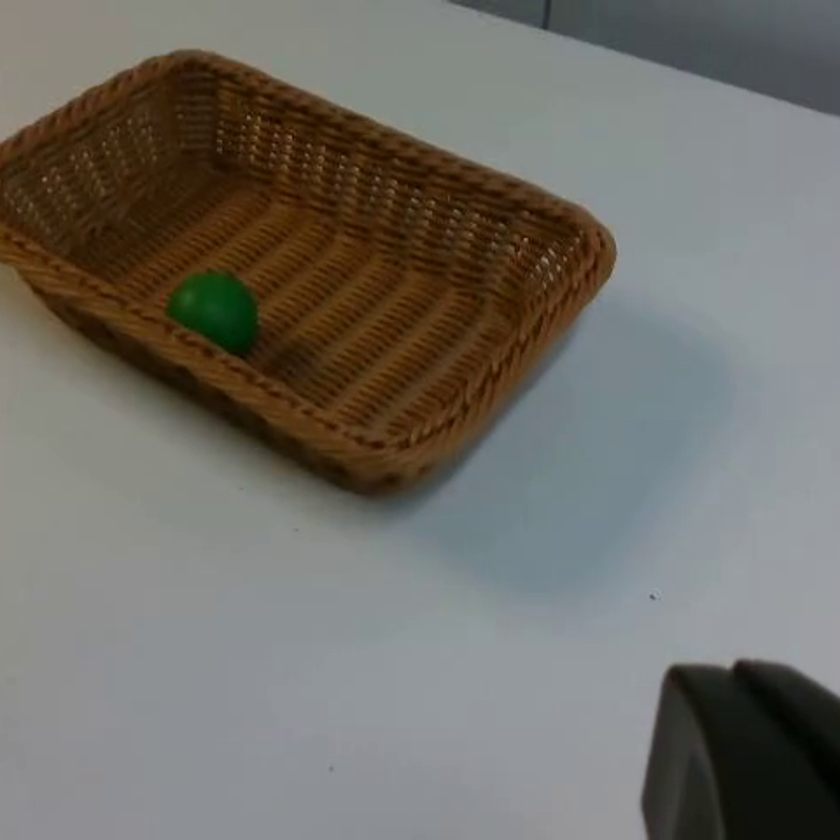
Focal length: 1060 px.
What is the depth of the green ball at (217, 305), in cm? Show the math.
True span ≈ 4.2 cm
Endpoints: (181, 284), (257, 328)
Span in the image = √((257 − 181)² + (328 − 284)²) = 88 px
Depth = focal length × true span / span in the image = 1060 × 4.2 / 88 = 50.6 cm
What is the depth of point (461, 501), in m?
0.49
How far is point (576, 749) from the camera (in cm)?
41.4
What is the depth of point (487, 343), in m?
0.56
